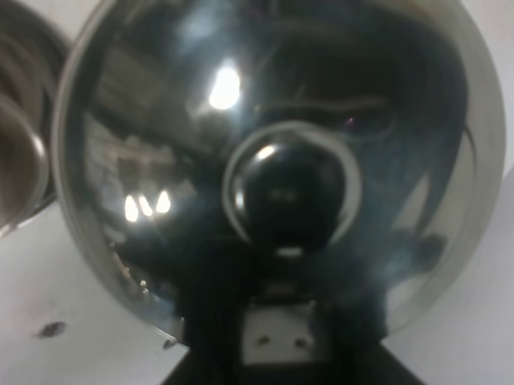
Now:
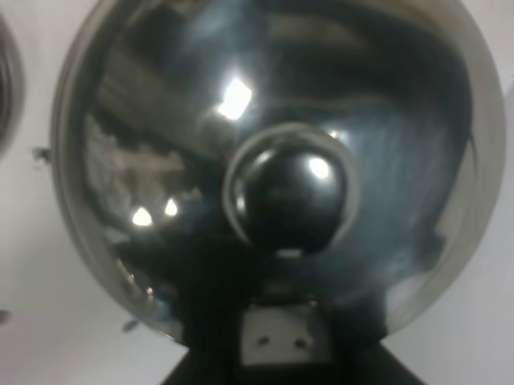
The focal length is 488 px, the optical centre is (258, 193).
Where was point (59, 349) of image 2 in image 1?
[105, 363]
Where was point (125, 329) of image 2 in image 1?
[164, 347]
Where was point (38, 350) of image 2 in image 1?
[88, 364]
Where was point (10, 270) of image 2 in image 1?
[69, 286]
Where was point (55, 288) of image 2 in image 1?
[107, 304]
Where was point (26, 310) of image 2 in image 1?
[80, 324]
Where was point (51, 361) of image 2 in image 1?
[98, 375]
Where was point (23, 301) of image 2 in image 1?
[78, 316]
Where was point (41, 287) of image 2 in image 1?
[95, 303]
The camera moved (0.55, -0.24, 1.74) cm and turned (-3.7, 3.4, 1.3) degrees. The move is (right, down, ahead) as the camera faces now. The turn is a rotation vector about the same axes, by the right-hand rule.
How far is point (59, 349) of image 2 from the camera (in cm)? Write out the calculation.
Match in image 1: (105, 363)
Lens distortion: small
Corrected for the turn = (105, 363) rotated by (3.7, -3.4, -1.3) degrees = (80, 335)
Disparity in x = 80 - 59 = 21 px
Pixels from centre = 80 - 258 = -178 px
Depth = (focal length · move right - pixels from centre · move ahead) / disparity = (488 · 0.55 - (-178) · 1.74) / 21 = (268.4 - (-309.72)) / 21 = 578.12 / 21 = 27.5 cm
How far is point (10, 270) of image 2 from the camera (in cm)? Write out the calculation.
Match in image 1: (69, 286)
Lens distortion: small
Corrected for the turn = (69, 286) rotated by (3.7, -3.4, -1.3) degrees = (39, 260)
Disparity in x = 39 - 10 = 29 px
Pixels from centre = 39 - 258 = -219 px
Depth = (focal length · move right - pixels from centre · move ahead) / disparity = (488 · 0.55 - (-219) · 1.74) / 29 = (268.4 - (-381.06)) / 29 = 649.46 / 29 = 22.4 cm
